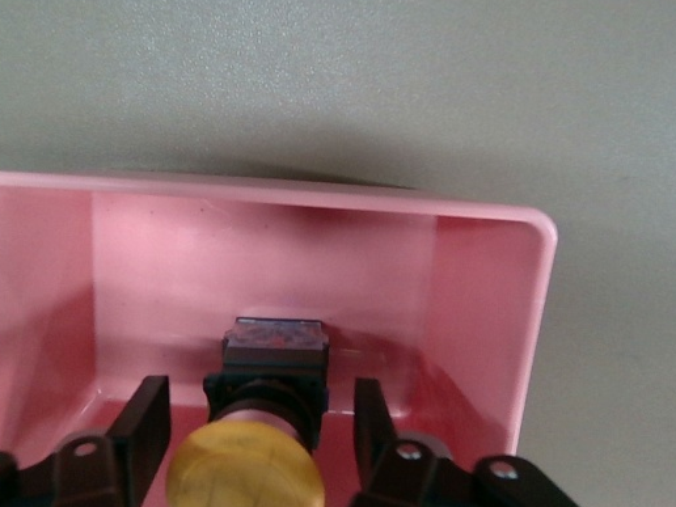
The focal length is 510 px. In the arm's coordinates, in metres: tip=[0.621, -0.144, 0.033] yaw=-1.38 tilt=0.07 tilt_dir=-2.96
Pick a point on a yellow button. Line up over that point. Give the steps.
Yellow button: pixel (240, 474)
Going straight down, the gripper lands at: (264, 405)
Offset right in the picture ≈ -0.002 m
Offset up in the picture ≈ 0.011 m (as if seen from straight overhead; perspective puts the point's pixel below the landing spot)
Picture right, in the arm's axes = (cos(yaw), sin(yaw)) = (cos(-1.38), sin(-1.38)) = (0.190, -0.982)
Picture up, in the arm's axes = (-sin(yaw), cos(yaw)) = (0.982, 0.190)
Move = offset right * picture right + offset up * picture up = -0.002 * (0.190, -0.982) + 0.011 * (0.982, 0.190) = (0.010, 0.004) m
New position = tip + move = (0.621, -0.144) + (0.010, 0.004) = (0.631, -0.140) m
Length of the move = sqrt(0.010^2 + 0.004^2) = 0.011 m
Lined up to begin with (within 0.02 m)? 0.011 < 0.02, so yes
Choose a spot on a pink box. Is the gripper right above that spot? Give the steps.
Pink box: pixel (89, 283)
Going straight down, the gripper lands at: (264, 405)
Offset right in the picture ≈ -0.065 m
Offset up in the picture ≈ 0.033 m
Picture right, in the arm's axes = (cos(yaw), sin(yaw)) = (cos(-1.38), sin(-1.38)) = (0.190, -0.982)
Picture up, in the arm's axes = (-sin(yaw), cos(yaw)) = (0.982, 0.190)
Move = offset right * picture right + offset up * picture up = -0.065 * (0.190, -0.982) + 0.033 * (0.982, 0.190) = (0.020, 0.070) m
New position = tip + move = (0.621, -0.144) + (0.020, 0.070) = (0.641, -0.074) m
Length of the move = sqrt(0.020^2 + 0.070^2) = 0.073 m
Lined up (within 0.02 m)? 0.073 >= 0.02, so no
